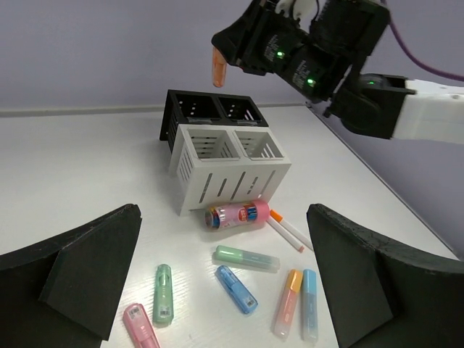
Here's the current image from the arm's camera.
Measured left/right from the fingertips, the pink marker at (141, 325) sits 115 mm to the left.
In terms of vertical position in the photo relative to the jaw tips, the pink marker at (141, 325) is further down.
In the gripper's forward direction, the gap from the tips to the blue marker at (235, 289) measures 62 mm.
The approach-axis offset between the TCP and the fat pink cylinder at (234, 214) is 187 mm.
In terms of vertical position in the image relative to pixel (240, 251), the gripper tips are further up.
